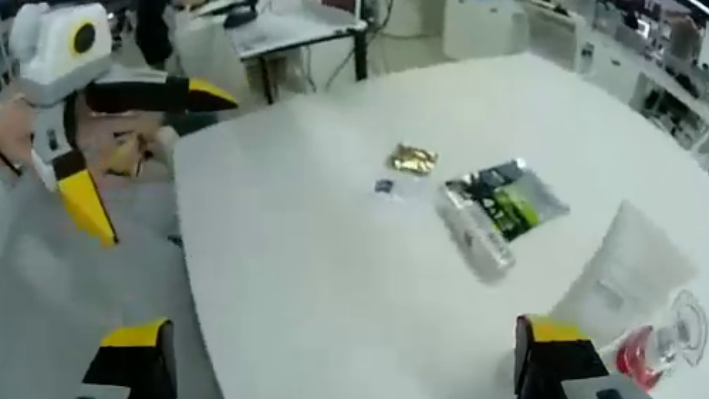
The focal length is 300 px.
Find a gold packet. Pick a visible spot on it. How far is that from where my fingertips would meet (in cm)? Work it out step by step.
Where the fingertips would meet: pixel (369, 313), depth ≈ 12.8 cm
Gold packet: pixel (408, 159), depth ≈ 42.6 cm
Forward = object depth − fingertip depth = 42.6 − 12.8 = 29.8 cm
Right of the fingertips ≈ 8.1 cm
Down from the fingertips ≈ -10.0 cm
Distance = √(forward² + right² + down²) = √(29.8² + 8.1² + (-10.0)²) = 32.5 cm
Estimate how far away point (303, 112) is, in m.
0.549
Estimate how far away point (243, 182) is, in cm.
40.9
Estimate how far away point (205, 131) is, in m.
0.526
